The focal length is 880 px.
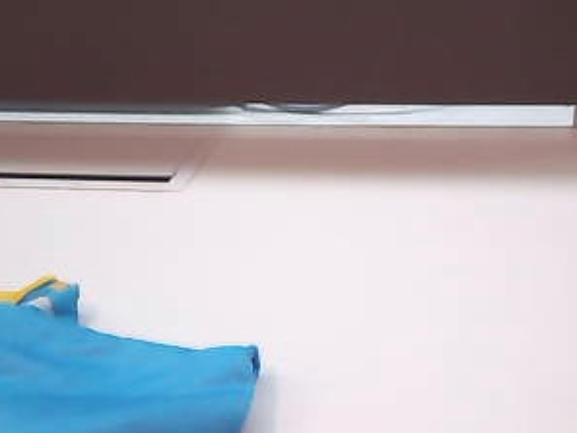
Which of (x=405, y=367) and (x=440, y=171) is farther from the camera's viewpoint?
(x=440, y=171)

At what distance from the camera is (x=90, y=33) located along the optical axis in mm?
750

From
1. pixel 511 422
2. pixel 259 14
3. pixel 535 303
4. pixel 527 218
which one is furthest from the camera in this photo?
pixel 259 14

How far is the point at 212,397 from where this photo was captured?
14.77 inches

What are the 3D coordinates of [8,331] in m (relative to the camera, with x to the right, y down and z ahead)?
(-0.135, 0.055, 0.426)

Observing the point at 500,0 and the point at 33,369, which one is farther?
the point at 500,0

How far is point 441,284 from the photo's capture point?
50.7cm

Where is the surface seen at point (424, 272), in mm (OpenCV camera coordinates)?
(81, 33, 521)

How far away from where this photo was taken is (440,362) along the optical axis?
43.4 cm

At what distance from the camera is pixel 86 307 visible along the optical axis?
501mm

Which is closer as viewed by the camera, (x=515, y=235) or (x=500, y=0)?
(x=515, y=235)

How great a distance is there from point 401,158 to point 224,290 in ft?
0.79

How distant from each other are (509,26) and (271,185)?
0.23m

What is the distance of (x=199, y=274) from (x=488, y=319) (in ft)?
0.57

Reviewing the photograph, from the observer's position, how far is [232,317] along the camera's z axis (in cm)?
48.2

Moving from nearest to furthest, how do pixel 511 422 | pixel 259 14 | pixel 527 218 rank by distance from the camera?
pixel 511 422
pixel 527 218
pixel 259 14

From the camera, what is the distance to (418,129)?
0.76 m

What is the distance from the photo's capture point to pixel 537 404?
0.40 meters

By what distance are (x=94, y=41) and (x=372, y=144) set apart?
0.25 metres

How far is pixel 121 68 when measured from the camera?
76.1cm

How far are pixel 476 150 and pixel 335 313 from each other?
0.924ft

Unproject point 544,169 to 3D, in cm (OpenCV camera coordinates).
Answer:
(19.2, -3.5, 66.4)

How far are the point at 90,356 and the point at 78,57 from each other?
1.326 feet
